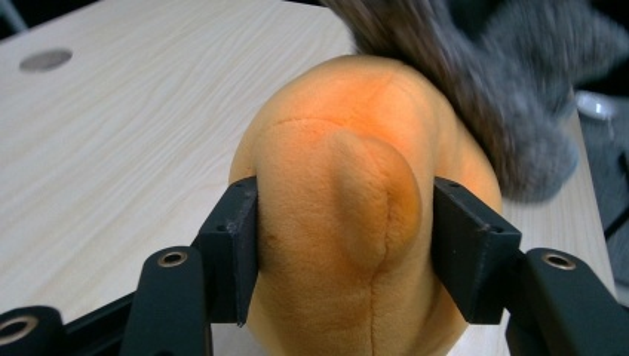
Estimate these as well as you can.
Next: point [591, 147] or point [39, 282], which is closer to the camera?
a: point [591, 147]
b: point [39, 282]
b
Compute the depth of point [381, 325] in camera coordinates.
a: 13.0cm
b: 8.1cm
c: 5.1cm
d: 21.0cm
b
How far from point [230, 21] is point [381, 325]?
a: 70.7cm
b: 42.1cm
b
